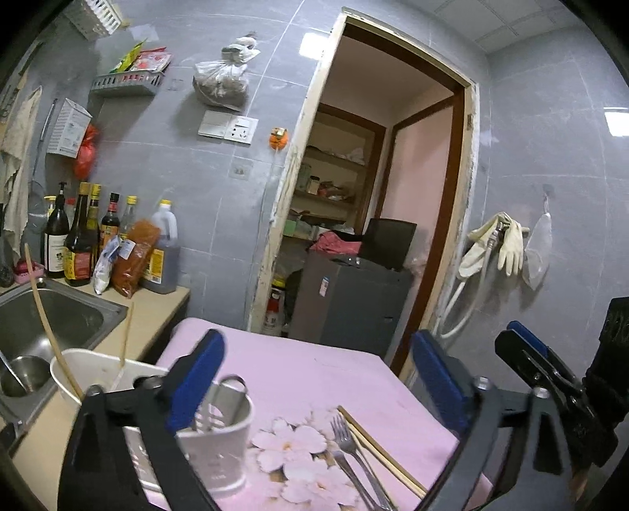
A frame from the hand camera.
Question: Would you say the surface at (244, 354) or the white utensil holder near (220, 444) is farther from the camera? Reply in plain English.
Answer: Between the white utensil holder near (220, 444) and the surface at (244, 354), the one that lies farther from the camera is the surface at (244, 354).

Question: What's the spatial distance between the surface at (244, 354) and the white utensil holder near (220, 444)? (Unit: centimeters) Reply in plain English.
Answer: The Euclidean distance from the surface at (244, 354) to the white utensil holder near (220, 444) measures 30.5 cm.

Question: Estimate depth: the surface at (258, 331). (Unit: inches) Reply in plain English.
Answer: Seen from the camera, the surface at (258, 331) lies at a depth of 30.6 in.

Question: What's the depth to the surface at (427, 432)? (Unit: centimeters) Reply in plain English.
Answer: The estimated depth of the surface at (427, 432) from the camera is 29.9 cm.

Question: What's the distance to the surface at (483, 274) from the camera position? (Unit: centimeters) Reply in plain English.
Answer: The surface at (483, 274) appears at a camera distance of 75.0 cm.

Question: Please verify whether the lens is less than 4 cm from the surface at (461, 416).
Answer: Nope

